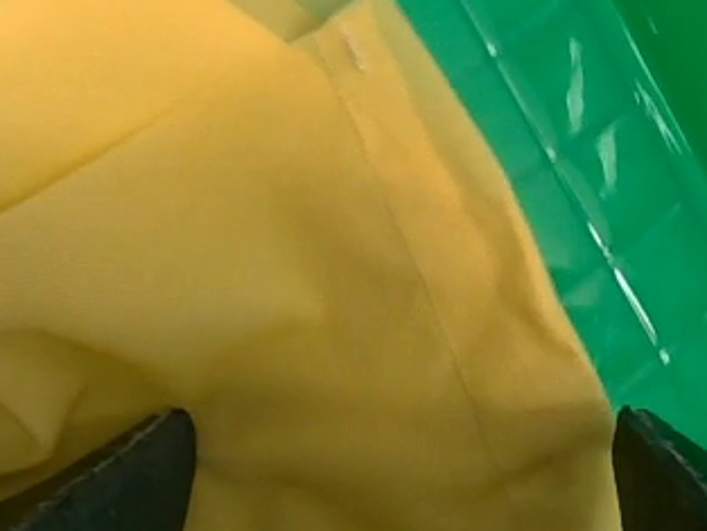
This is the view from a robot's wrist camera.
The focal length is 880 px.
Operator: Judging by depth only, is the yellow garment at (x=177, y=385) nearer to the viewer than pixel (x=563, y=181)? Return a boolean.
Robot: true
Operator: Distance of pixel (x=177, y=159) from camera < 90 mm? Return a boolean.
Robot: false
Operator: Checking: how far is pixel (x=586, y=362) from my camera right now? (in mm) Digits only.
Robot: 147
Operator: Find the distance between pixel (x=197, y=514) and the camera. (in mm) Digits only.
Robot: 138
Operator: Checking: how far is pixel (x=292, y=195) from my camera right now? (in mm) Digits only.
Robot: 134
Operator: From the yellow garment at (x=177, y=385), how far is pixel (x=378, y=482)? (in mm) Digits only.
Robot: 34
